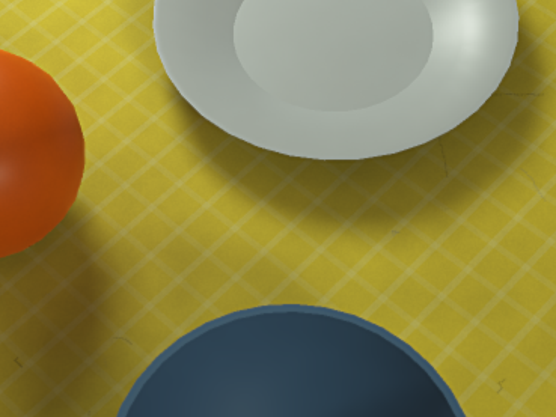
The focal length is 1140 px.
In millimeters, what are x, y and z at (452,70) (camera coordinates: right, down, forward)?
(74, -59, 491)

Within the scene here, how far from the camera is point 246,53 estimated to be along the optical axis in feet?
1.658

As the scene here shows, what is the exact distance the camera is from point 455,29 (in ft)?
1.658

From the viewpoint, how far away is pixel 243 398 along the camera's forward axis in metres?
0.410

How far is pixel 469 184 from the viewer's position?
0.473m

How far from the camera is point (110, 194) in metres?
0.472

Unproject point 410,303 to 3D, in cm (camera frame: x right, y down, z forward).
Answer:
(5.1, 3.7, 44.4)

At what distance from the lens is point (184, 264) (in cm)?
45.4

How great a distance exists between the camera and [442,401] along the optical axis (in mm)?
379

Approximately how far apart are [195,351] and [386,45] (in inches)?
7.20

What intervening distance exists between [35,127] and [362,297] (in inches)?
5.56

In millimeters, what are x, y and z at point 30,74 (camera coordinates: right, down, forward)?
(-92, -50, 422)

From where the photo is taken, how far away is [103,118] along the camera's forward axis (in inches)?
19.40

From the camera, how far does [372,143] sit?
1.523 ft
